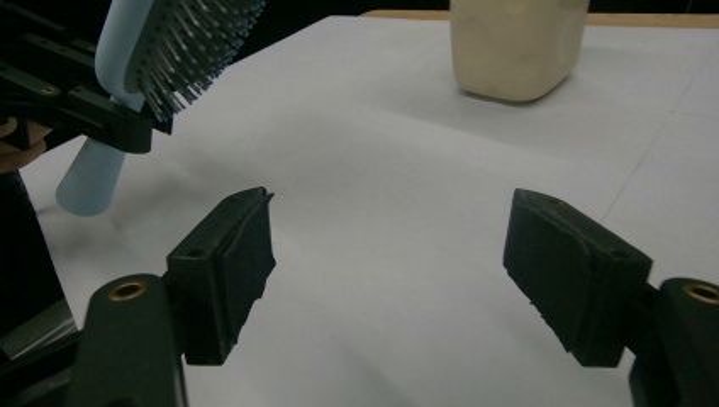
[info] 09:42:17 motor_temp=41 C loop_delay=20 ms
Question: Give me the range from the camera to the cream cup at (518, 46).
Answer: 25.5 centimetres, roughly.

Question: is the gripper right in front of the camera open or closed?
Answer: it's open, with a wide gap between its two jaws.

Question: Checking: how far is the spot at pixel (370, 56) from my camera right now?
Answer: The spot at pixel (370, 56) sits about 44.0 centimetres away.

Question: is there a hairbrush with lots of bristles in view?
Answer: yes, on the left

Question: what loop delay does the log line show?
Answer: 20 ms

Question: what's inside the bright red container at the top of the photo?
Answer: the container up there is actually cream coloured, not red, and you can't see inside it.

